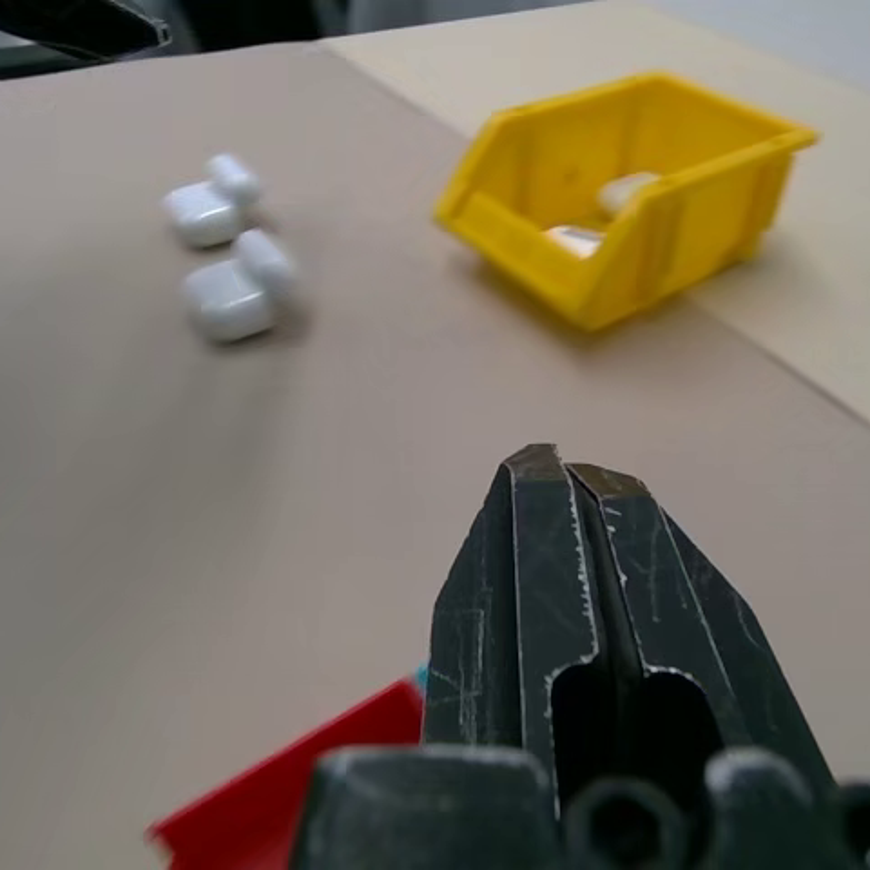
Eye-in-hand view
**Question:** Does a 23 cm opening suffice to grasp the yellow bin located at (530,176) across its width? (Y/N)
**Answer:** Y

